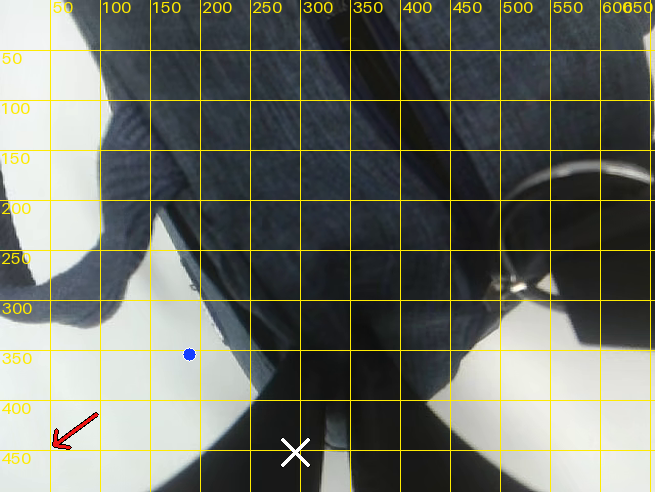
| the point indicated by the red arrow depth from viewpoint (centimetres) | 23 |
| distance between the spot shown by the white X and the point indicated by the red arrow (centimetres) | 21 |
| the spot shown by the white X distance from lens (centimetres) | 7 |
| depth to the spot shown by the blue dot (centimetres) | 25 |
